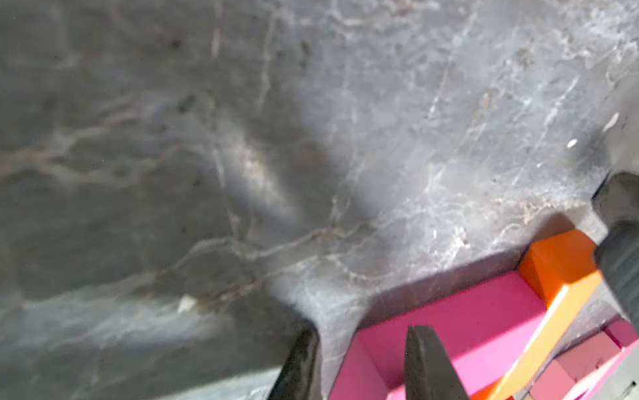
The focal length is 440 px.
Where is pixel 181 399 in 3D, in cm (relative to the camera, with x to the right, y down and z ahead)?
(-2.5, 3.3, 9.3)

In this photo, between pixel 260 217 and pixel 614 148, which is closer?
pixel 260 217

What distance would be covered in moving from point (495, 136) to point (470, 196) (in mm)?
15

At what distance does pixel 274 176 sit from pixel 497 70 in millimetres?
43

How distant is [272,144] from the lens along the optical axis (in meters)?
0.06

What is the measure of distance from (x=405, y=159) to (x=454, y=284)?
0.187ft

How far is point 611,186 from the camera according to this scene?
0.13 metres

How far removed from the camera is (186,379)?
0.293ft

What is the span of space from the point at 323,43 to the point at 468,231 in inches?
2.73

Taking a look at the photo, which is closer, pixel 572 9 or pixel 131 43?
pixel 131 43

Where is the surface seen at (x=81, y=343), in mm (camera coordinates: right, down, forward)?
(-33, 18, 71)

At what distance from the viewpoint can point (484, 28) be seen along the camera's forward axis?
6.6cm

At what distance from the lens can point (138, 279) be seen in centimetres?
6.8

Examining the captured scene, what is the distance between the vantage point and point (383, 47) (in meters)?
0.06

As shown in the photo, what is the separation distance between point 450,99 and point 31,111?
5.9cm

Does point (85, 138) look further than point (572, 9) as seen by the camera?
No

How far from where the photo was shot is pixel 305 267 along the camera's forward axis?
85mm

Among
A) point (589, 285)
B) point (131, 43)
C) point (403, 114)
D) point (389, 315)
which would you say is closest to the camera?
point (131, 43)

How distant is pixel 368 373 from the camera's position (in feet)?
0.36

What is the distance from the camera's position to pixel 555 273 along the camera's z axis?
131 millimetres

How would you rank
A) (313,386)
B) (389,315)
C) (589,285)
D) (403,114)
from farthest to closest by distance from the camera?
(589,285) > (389,315) > (313,386) > (403,114)

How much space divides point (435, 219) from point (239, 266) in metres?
0.04

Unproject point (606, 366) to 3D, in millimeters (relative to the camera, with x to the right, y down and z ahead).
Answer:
(173, 92, 271)
